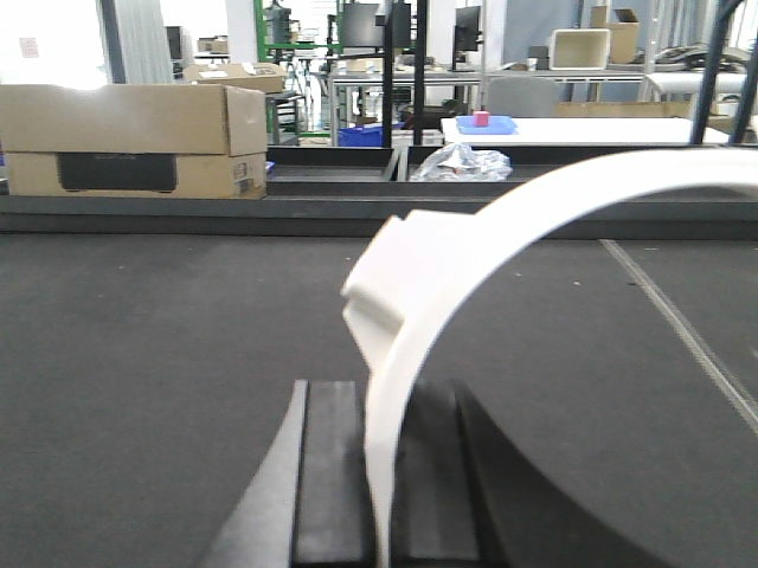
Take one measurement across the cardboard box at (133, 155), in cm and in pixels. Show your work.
Physical size ~ 20.9 cm
Edges: (133, 85), (133, 195)
Size in the image = 195 - 85 = 110 px
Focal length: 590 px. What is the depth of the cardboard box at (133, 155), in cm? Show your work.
Distance = focal length * physical size / size in the image = 590 * 20.9 / 110 = 112.1 cm
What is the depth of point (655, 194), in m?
1.10
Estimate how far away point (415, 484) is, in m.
0.08
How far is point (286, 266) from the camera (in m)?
1.00
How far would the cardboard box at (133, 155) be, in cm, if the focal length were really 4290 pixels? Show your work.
Distance = focal length * physical size / size in the image = 4290 * 20.9 / 110 = 815.1 cm
